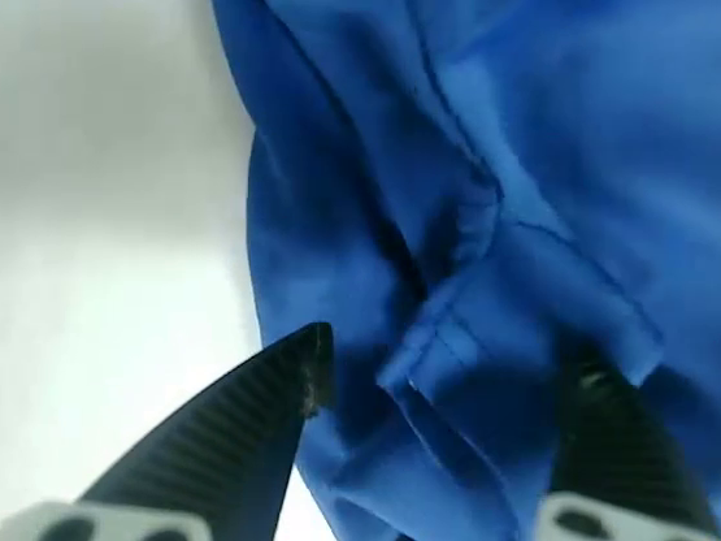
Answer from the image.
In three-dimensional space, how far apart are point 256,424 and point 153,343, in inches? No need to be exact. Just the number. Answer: 3
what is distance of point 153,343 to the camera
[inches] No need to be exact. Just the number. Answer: 6
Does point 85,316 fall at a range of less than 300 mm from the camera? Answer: yes
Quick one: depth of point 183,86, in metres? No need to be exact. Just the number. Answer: 0.14
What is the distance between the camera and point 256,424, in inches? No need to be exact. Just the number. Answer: 4
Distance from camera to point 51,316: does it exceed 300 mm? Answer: no
